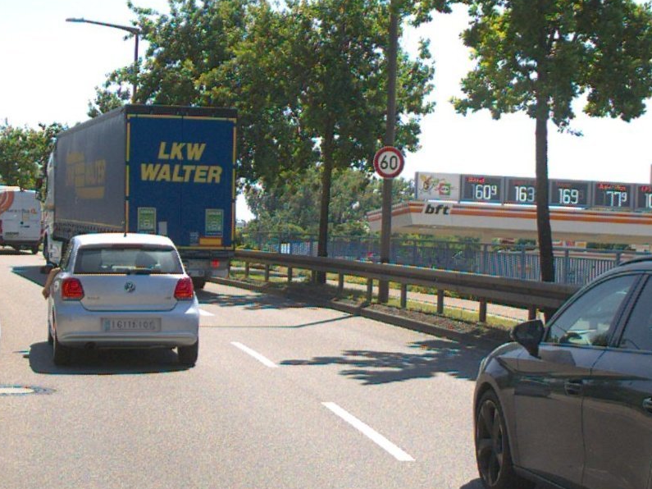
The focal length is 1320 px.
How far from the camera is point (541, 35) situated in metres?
18.8

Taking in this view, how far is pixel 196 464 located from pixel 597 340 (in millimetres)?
3067

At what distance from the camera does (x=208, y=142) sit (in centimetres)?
2946

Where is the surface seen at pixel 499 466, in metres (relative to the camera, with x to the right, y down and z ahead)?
(1.05, 1.27, 8.12)

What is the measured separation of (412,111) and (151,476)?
73.6ft

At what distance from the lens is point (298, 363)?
15363 mm

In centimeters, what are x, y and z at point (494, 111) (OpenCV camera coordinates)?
(257, -193, 2060)

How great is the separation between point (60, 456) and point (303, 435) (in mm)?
1959

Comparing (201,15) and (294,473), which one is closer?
(294,473)

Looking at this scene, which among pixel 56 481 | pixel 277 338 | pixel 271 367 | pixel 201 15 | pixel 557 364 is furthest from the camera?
pixel 201 15

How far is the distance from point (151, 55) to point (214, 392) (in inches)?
1227

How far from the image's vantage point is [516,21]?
18270 millimetres

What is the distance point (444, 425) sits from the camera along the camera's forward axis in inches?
426

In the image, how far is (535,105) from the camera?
18250mm

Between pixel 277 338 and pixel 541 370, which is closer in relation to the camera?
pixel 541 370

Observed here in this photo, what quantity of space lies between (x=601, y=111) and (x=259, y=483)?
13.4 m

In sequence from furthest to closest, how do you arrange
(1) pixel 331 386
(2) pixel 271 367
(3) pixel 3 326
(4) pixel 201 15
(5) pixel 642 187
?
(5) pixel 642 187 > (4) pixel 201 15 > (3) pixel 3 326 > (2) pixel 271 367 > (1) pixel 331 386

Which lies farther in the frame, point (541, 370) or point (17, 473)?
point (17, 473)

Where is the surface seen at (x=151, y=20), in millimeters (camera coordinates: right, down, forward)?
(-5632, -6913, 42412)

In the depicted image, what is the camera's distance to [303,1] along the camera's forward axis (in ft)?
102

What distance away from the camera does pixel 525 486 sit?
785 centimetres

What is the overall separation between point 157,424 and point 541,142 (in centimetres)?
991

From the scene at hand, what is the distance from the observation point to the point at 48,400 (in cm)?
1178
